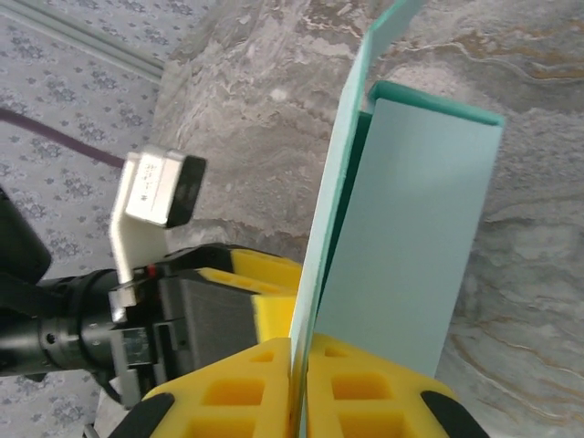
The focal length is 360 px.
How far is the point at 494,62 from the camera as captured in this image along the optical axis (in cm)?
19.2

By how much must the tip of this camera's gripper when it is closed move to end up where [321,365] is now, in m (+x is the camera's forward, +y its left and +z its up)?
(-0.019, -0.005, 0.005)

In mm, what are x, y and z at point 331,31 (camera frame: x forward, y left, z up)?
(312, -34, 166)

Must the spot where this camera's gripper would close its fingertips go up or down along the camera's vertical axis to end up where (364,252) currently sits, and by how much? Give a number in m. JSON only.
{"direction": "up", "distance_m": 0.026}

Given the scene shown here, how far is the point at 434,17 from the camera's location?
0.749 ft

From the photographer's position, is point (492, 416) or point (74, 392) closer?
point (492, 416)

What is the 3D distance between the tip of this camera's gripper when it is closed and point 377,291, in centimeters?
2.8

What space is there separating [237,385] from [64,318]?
17.0 centimetres

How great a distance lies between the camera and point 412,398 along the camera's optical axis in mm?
62

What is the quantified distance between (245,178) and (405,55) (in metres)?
0.196

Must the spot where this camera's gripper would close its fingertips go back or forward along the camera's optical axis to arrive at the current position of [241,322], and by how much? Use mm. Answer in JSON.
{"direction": "forward", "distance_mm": 69}

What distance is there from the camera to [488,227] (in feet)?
0.578

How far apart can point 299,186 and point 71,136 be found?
1.946 ft

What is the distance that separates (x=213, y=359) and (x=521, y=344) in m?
0.138

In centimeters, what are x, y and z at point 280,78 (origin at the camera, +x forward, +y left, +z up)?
(36.3, 1.3, 14.4)

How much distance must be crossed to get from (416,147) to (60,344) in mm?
208

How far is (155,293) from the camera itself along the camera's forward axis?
18.7cm

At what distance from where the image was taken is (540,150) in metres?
0.165

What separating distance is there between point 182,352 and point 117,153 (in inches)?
26.45

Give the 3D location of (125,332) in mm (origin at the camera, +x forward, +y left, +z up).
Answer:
(167, 79, -53)

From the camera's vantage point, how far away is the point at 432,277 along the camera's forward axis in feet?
0.336

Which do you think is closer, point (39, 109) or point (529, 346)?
point (529, 346)

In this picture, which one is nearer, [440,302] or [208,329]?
[440,302]

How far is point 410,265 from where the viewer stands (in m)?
0.102

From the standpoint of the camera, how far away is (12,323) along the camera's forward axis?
199 millimetres

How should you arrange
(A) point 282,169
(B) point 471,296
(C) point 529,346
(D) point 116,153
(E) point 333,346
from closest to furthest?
(E) point 333,346 → (C) point 529,346 → (B) point 471,296 → (A) point 282,169 → (D) point 116,153

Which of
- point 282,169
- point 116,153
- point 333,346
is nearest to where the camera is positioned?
point 333,346
